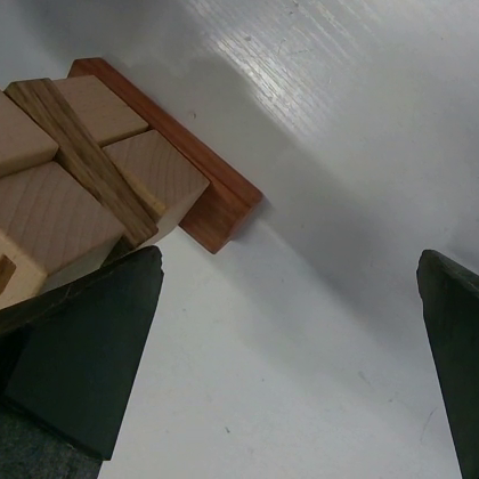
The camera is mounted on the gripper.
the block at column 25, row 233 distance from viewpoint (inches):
4
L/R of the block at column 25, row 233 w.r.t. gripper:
left
